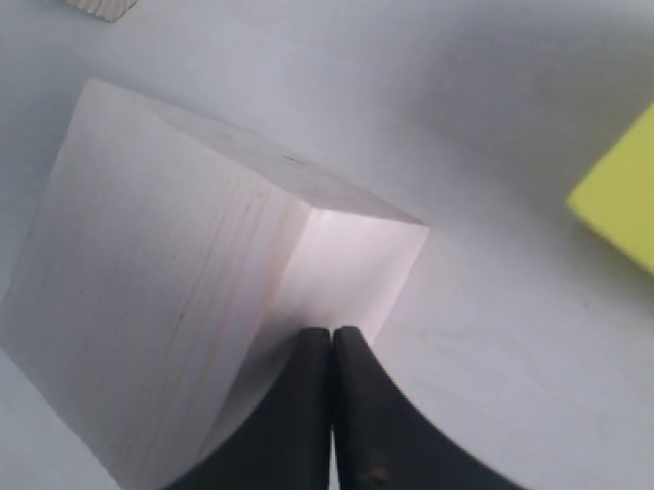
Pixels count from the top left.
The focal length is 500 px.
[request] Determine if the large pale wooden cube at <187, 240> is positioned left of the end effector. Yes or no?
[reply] Yes.
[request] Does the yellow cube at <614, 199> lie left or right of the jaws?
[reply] Right.
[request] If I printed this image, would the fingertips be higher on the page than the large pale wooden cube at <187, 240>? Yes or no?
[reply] No.
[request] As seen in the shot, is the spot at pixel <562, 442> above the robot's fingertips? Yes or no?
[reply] No.
